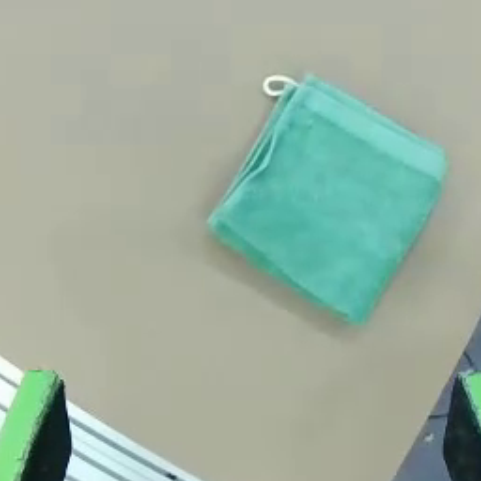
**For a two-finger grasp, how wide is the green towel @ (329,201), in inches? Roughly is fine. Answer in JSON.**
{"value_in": 7}

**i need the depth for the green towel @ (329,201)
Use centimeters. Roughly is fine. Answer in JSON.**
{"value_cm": 61}

